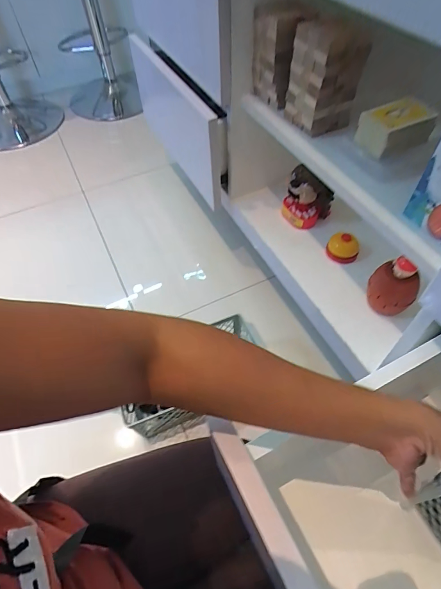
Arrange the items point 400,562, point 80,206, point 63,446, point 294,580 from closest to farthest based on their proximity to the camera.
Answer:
point 294,580 < point 400,562 < point 63,446 < point 80,206

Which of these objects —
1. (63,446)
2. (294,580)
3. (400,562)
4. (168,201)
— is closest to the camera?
(294,580)

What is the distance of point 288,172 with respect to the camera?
31.40 inches

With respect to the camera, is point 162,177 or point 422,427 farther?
point 162,177

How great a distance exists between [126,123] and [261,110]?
101.5 cm

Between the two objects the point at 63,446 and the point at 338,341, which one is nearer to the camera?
the point at 63,446

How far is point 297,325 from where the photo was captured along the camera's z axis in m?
1.05

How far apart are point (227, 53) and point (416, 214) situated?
0.41 m

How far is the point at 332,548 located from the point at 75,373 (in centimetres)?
37.9

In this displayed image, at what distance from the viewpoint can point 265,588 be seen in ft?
1.41

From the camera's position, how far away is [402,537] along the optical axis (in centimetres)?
42.8

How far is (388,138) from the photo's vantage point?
0.47 m

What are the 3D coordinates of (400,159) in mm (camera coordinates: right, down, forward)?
(243, -182, 490)

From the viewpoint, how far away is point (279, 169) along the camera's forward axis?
80.0 centimetres

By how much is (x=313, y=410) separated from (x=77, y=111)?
163.9 cm

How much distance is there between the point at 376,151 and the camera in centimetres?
48.4

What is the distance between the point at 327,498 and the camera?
0.46m

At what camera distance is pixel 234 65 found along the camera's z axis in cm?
61.2

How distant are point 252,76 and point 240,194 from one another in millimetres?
262

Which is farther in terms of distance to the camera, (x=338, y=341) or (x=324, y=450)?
(x=338, y=341)

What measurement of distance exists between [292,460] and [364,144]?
1.438 feet

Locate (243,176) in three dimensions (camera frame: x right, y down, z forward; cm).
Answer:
(5.1, -26.5, 81.4)

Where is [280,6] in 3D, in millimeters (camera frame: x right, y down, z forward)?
(84, -405, 510)
